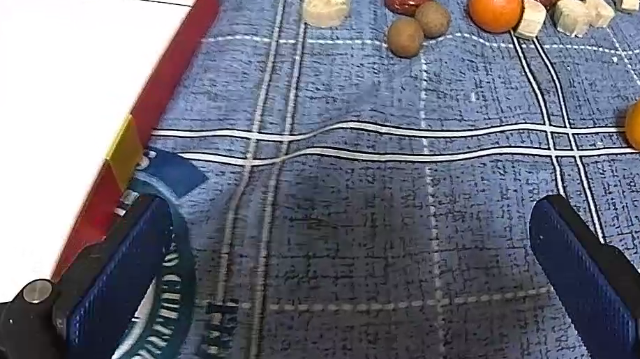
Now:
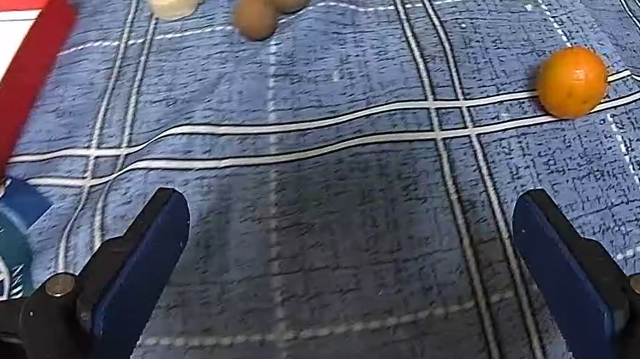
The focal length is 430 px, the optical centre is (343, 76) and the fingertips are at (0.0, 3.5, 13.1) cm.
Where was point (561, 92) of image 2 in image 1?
out of view
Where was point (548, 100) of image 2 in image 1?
[634, 135]
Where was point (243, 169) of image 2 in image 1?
[401, 164]
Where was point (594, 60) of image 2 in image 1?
out of view
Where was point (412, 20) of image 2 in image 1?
[528, 58]
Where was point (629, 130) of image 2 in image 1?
out of view
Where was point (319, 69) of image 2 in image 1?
[459, 89]
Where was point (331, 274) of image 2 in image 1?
[478, 253]
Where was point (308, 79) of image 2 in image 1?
[450, 96]
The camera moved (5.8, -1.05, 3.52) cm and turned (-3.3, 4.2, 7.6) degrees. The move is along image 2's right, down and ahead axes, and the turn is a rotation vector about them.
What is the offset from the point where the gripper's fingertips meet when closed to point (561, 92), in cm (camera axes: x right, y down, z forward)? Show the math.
In image 1: out of view, so can't triangulate
Depth by eye ≈ 16.7 cm
Right of the camera ≈ 9.3 cm
Down from the camera ≈ 0.7 cm
From the fingertips = (right, down, depth) − fingertips = (9.3, 0.7, 16.7) − (0.0, 3.5, 13.1) = (9.3, -2.8, 3.6) cm
Would closing now pinch that exact spot? no
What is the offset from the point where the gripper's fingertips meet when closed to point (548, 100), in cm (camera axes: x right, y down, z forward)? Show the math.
In image 1: (634, 135)
Lens distortion: too large to triangulate
Depth by eye ≈ 17.3 cm
Right of the camera ≈ 9.0 cm
Down from the camera ≈ 1.1 cm
From the fingertips = (right, down, depth) − fingertips = (9.0, 1.1, 17.3) − (0.0, 3.5, 13.1) = (9.0, -2.4, 4.2) cm
Would closing now pinch that exact spot? no
